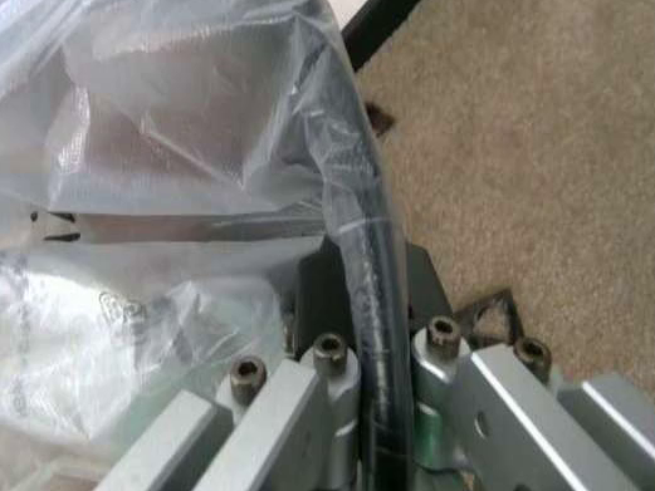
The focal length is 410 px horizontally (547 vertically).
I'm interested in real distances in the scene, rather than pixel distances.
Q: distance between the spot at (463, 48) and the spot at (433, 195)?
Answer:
0.121m
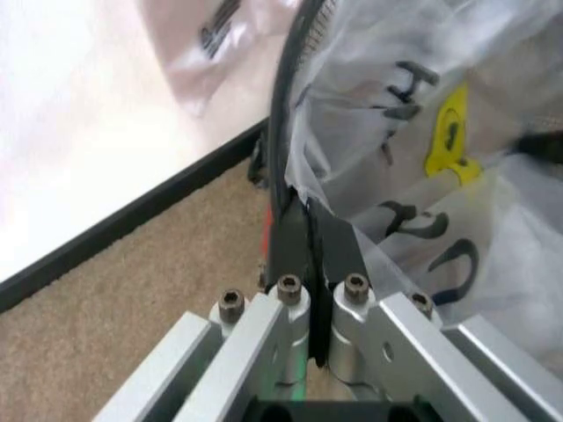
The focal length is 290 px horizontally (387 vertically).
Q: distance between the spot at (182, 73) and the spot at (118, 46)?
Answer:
0.077m
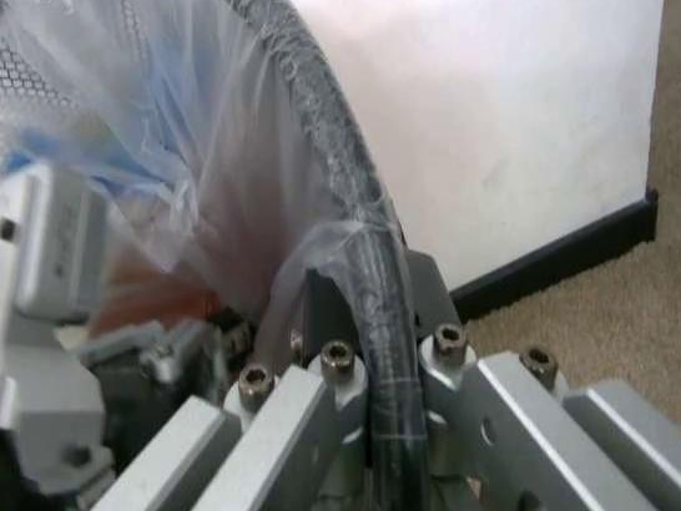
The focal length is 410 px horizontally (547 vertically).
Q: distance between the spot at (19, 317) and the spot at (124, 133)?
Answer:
0.065m
